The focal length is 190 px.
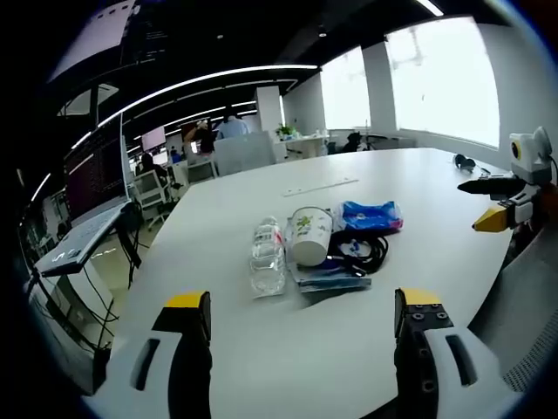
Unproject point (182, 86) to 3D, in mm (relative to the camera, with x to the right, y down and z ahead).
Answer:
(-2849, -3196, 3106)

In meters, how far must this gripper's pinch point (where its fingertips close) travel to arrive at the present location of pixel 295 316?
0.119

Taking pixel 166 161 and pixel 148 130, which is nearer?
pixel 166 161

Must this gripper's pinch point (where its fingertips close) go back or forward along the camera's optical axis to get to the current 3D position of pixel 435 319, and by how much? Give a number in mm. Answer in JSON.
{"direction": "back", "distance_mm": 65}

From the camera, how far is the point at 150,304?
0.735 ft

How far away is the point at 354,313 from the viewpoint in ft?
0.665

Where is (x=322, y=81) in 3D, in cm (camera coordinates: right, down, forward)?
(65.0, -339.6, 378.6)

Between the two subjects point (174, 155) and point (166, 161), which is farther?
point (174, 155)

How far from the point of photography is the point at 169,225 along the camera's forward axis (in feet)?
1.699

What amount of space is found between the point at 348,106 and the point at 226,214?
12.653 feet

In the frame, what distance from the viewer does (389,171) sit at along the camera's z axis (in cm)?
74.8

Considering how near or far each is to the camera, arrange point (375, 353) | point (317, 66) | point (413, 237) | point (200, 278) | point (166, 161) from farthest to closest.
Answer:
point (317, 66) → point (166, 161) → point (413, 237) → point (200, 278) → point (375, 353)

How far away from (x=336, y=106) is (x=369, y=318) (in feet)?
14.592

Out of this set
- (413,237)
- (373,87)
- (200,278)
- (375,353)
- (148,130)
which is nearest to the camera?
(375,353)

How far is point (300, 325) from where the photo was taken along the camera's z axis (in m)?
0.200

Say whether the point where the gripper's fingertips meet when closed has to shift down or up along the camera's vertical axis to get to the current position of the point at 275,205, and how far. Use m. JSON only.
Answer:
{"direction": "up", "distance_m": 0.078}

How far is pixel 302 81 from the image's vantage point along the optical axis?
4.672 m

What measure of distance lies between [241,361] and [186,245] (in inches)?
13.09

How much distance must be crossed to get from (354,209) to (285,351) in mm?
296

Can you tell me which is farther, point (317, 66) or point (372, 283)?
point (317, 66)

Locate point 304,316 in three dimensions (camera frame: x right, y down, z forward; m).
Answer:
(0.010, 0.130, 0.211)

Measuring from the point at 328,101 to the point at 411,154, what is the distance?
3.626 m

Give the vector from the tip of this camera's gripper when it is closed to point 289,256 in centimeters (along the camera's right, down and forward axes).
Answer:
(-1.0, 2.0, 18.5)

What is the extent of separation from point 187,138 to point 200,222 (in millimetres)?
2000

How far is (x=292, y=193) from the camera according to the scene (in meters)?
0.621

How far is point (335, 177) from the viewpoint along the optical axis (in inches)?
28.68

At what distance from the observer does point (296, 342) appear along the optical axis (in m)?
0.178
